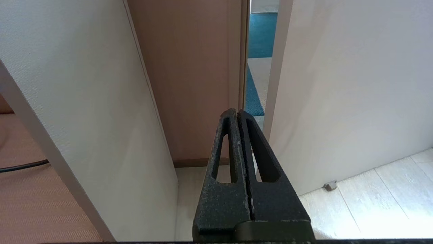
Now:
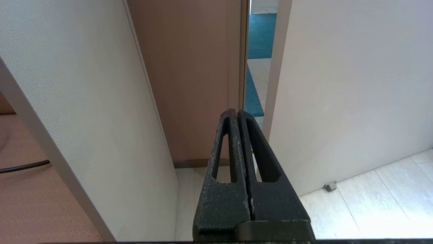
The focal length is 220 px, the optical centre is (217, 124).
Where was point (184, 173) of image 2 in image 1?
[184, 172]
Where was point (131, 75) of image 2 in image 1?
[131, 74]
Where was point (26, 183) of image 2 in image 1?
[25, 183]
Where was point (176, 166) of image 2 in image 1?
[176, 166]
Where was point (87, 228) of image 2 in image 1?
[86, 228]
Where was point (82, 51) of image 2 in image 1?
[81, 50]
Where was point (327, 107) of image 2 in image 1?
[327, 106]
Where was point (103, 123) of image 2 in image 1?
[103, 123]
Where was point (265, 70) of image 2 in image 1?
[266, 69]
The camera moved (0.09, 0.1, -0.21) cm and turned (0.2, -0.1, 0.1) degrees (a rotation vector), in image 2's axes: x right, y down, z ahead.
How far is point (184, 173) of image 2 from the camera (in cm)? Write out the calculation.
In image 1: (184, 172)
Lens distortion: small
Corrected for the turn = (184, 172) rotated by (-0.2, 0.1, -0.1) degrees = (184, 173)
Disparity in x = 184 − 184 = 0 px, too small to triangulate
Depth by eye ≈ 98.9 cm
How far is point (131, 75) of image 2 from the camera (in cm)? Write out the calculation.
In image 1: (131, 74)
Lens distortion: small
Corrected for the turn = (131, 74) rotated by (-0.2, 0.1, -0.1) degrees = (131, 75)
Disparity in x = 131 − 131 = 0 px, too small to triangulate
Depth by eye ≈ 51.8 cm
